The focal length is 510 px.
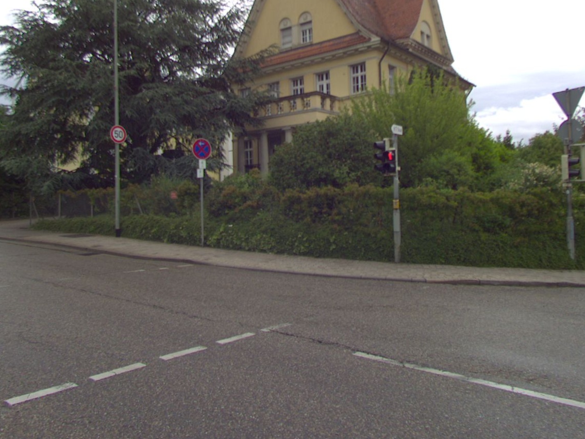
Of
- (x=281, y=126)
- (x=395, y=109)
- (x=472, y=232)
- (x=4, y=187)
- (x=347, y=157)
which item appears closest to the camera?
(x=472, y=232)

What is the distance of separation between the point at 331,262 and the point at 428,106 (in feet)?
22.2

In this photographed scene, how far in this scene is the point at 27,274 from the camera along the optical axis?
1006 cm

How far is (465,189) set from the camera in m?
12.4

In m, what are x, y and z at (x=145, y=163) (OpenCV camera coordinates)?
(-6.31, -2.35, 21.81)

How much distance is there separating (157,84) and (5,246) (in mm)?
9228

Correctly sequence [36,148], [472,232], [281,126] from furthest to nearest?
1. [281,126]
2. [36,148]
3. [472,232]

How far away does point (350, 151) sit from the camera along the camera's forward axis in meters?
14.5

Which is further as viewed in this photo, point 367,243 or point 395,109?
point 395,109

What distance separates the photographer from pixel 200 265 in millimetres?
12193

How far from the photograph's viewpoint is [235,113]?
78.8ft

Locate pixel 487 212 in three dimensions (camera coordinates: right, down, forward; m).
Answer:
(4.65, -0.17, 12.40)

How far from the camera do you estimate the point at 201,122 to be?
23526 mm

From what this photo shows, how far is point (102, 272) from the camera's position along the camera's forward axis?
10705mm

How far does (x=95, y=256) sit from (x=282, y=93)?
61.1ft

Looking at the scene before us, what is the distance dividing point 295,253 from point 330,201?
1807 millimetres

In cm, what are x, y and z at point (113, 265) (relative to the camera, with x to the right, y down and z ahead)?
(-426, 105, 1220)

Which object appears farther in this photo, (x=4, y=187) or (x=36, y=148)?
(x=4, y=187)

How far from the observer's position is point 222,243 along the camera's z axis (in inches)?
570

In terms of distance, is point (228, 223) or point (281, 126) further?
point (281, 126)

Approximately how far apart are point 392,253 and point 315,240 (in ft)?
6.42

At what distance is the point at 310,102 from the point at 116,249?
1706 centimetres

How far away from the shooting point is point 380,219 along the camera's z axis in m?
14.4
